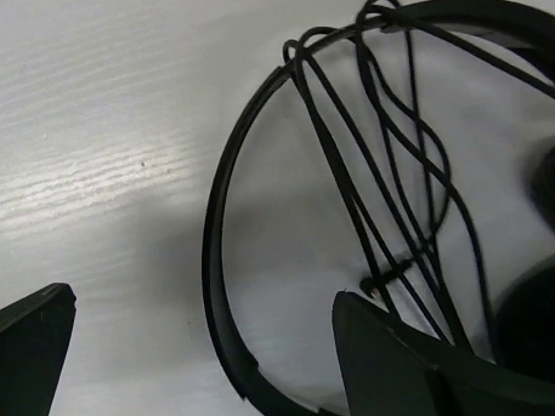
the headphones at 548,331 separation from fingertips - 14.2 cm
